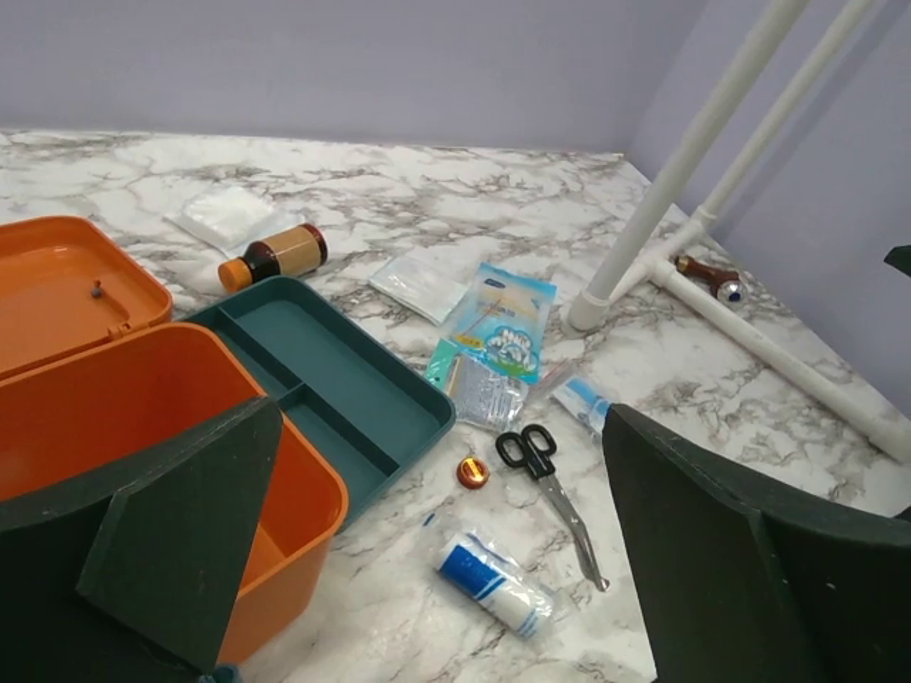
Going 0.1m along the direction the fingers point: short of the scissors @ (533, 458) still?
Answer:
yes
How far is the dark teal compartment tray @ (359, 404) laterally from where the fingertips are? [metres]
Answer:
0.077m left
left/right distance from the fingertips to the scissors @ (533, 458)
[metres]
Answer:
0.069m right
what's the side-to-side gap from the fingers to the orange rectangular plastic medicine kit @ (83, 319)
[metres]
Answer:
0.229m left
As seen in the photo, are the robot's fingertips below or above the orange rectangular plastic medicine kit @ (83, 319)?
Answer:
below
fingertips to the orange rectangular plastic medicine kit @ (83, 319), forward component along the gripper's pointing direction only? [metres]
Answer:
0.154m
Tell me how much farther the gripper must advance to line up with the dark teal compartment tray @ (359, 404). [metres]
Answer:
0.182m
